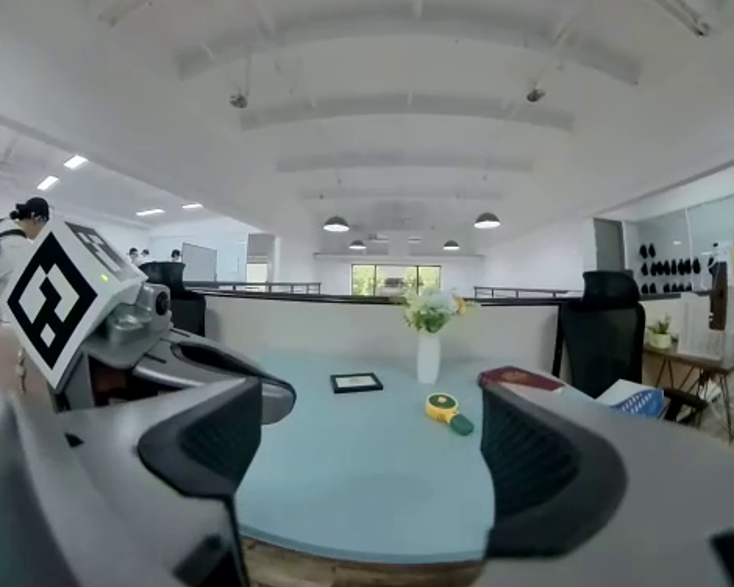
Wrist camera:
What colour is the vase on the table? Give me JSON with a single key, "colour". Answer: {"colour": "white"}
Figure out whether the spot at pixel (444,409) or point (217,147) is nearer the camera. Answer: Between the spot at pixel (444,409) and point (217,147), the nearer to the camera turns out to be the spot at pixel (444,409).
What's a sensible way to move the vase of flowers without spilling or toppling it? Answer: Grip its body gently, keep it upright
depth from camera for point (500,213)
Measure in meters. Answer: The photo places point (500,213) at a depth of 5.16 m.
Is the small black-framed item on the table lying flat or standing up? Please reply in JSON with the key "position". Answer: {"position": "lying flat"}
